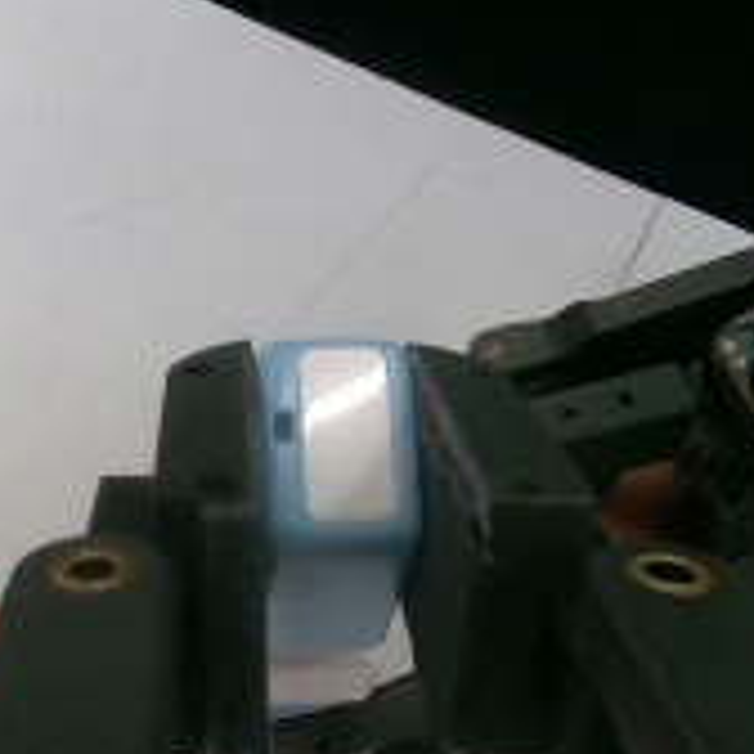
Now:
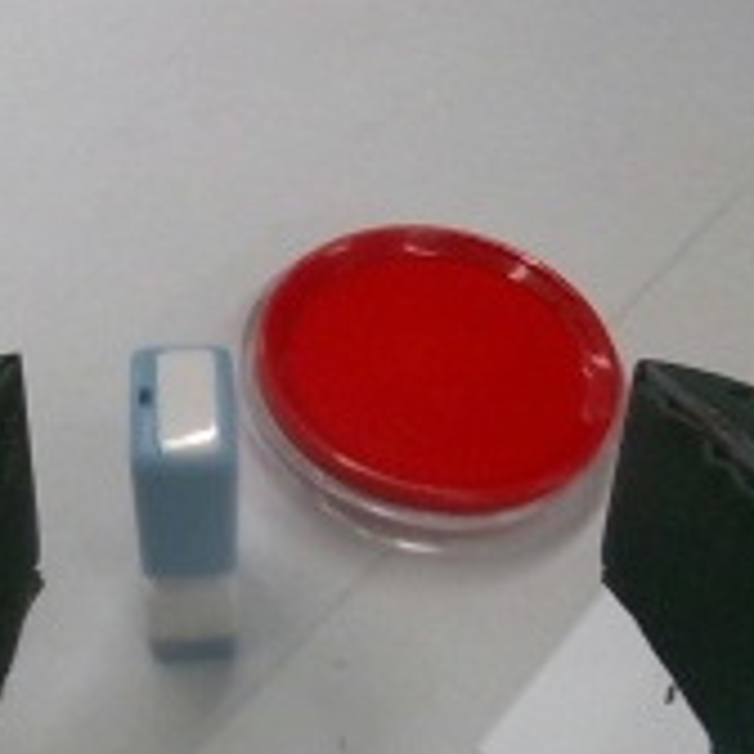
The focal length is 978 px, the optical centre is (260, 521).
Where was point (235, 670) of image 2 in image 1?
out of view
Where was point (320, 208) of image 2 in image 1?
out of view
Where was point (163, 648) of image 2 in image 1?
out of view
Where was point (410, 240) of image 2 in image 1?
out of view
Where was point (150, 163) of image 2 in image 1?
out of view
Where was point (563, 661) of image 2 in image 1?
out of view
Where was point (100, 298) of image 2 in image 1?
out of view
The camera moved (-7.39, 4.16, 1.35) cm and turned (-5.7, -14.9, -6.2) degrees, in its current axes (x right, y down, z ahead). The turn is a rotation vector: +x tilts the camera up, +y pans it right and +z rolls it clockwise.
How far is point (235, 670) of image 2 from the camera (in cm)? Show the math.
Match in image 1: out of view, so can't triangulate
Estimated depth ≈ 17.5 cm
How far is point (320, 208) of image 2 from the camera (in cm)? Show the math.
Match in image 1: out of view, so can't triangulate
Estimated depth ≈ 24.4 cm
